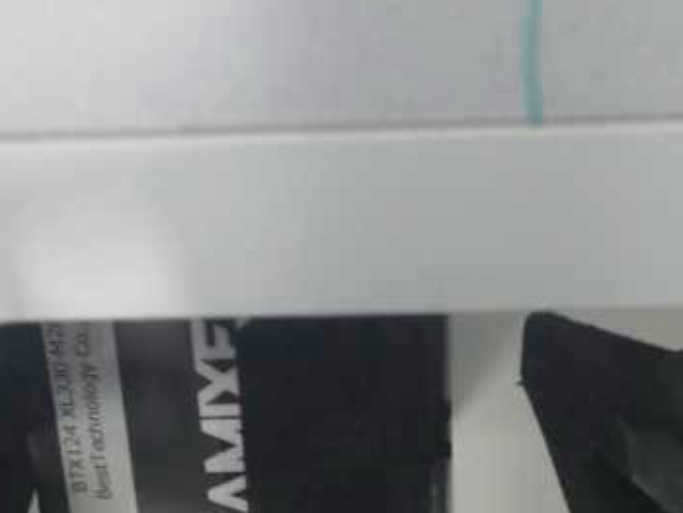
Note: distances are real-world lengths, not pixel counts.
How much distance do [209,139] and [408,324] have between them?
40 mm

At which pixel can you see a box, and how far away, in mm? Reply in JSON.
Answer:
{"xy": [254, 492], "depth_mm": 137}

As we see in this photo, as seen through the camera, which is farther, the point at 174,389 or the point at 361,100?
the point at 174,389

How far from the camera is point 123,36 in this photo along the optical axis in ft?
0.310

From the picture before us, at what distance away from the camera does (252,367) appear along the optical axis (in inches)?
5.21

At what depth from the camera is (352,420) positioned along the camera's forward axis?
0.134m

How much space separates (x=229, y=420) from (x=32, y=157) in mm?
46

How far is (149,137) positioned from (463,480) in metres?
0.115

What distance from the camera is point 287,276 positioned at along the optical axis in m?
0.100

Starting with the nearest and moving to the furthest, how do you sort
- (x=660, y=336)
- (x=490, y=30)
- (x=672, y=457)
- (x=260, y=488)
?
(x=490, y=30) < (x=672, y=457) < (x=260, y=488) < (x=660, y=336)

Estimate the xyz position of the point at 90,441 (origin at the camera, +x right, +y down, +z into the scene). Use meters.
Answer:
(-0.027, 0.020, 0.137)

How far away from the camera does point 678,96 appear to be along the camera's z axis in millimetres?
95

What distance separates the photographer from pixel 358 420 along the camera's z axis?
0.134 meters

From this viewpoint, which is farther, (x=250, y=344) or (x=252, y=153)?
(x=250, y=344)

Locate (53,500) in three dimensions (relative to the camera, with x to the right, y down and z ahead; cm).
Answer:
(-3.2, 2.7, 13.9)

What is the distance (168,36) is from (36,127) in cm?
1.3

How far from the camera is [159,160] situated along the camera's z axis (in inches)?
3.84

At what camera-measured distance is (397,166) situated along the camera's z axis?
97 mm
